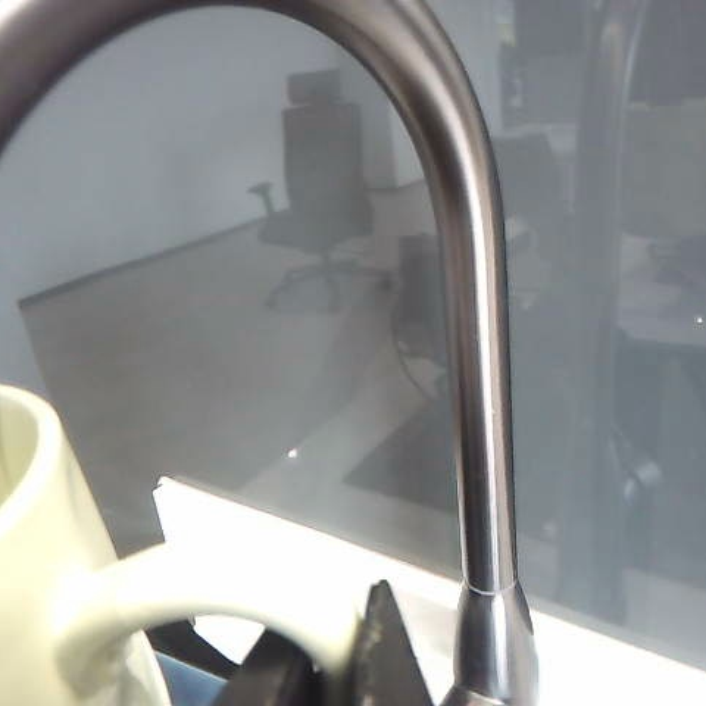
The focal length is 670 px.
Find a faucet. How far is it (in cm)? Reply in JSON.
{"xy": [2, 52], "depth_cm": 10.3}
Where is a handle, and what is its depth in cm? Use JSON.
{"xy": [165, 584], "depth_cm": 8.3}
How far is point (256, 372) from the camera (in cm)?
42.8
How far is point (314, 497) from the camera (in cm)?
44.6
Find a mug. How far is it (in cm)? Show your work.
Position in the image: (694, 155)
Edges: (698, 99), (698, 234)
Span in the image = 234 − 99 = 135 px
True span ≈ 4.9 cm
Distance = focal length × true span / span in the image = 670 × 4.9 / 135 = 24.3 cm
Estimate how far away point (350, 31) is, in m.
0.175
